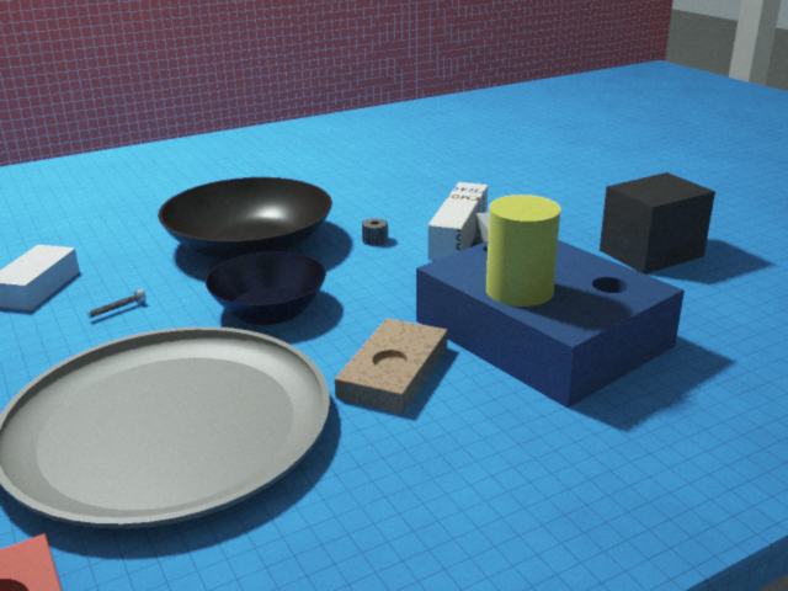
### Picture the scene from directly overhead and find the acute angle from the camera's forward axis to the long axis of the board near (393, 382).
Approx. 23°

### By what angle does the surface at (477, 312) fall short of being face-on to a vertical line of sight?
Approx. 90°

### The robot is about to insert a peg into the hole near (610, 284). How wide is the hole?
Approx. 2.4 cm

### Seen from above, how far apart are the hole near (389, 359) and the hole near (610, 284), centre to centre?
Approx. 15.5 cm

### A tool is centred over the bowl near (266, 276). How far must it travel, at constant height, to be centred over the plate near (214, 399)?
Approx. 15.4 cm

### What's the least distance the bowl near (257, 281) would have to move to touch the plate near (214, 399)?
Approx. 1.7 cm

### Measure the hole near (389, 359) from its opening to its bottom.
Approx. 0.5 cm

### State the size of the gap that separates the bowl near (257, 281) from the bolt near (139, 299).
Approx. 5.4 cm

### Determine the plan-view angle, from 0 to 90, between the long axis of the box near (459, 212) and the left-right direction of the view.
Approx. 72°

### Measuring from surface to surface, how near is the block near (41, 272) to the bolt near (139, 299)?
Approx. 5.2 cm

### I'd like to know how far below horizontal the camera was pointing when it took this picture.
Approx. 28°

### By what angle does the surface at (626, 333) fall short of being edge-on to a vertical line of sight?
Approx. 0°

